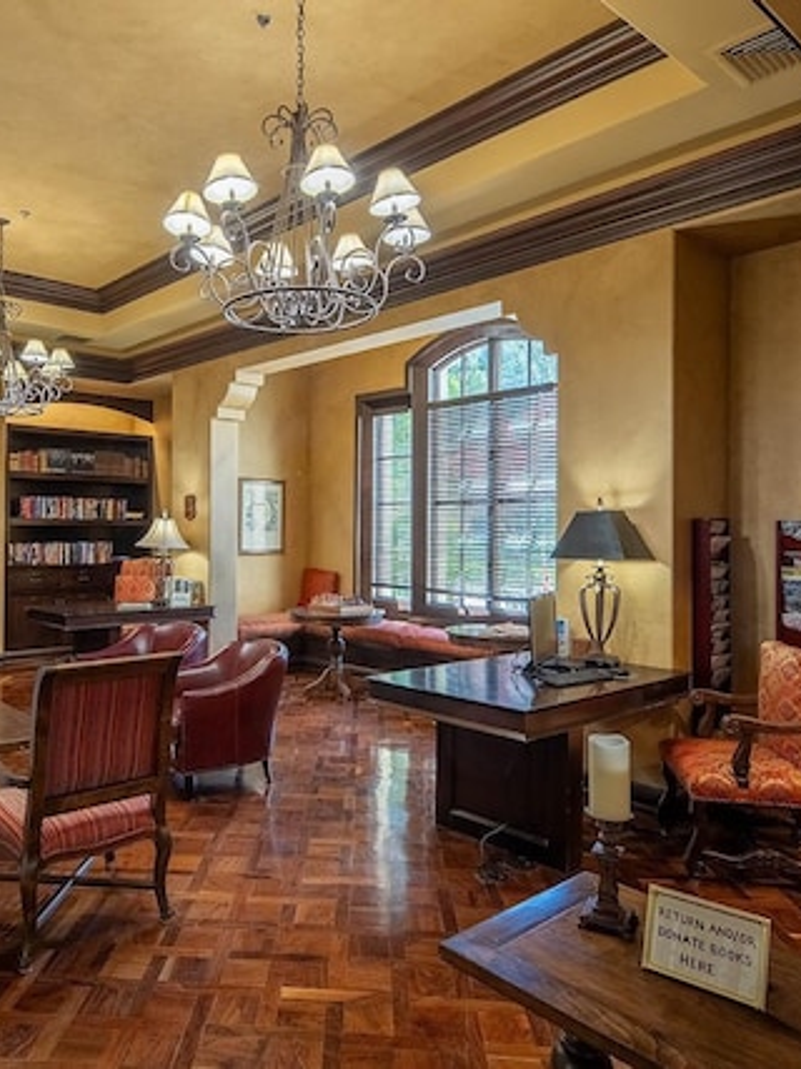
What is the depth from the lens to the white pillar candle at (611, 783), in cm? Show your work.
Opposite edges: (609, 732), (608, 823)
Real span across the view ≈ 17.8 cm
Span in the image = √((609 − 608)² + (823 − 732)²) = 91 px
Focal length ≈ 820 px
Distance = focal length × real span / span in the image = 820 × 17.8 / 91 = 160.4 cm
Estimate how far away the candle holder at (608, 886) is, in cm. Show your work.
Opposite edges: (623, 824), (606, 935)
Real span across the view ≈ 22.3 cm
Span in the image = √((623 − 606)² + (935 − 824)²) = 112 px
Distance = focal length × real span / span in the image = 820 × 22.3 / 112 = 163.3 cm
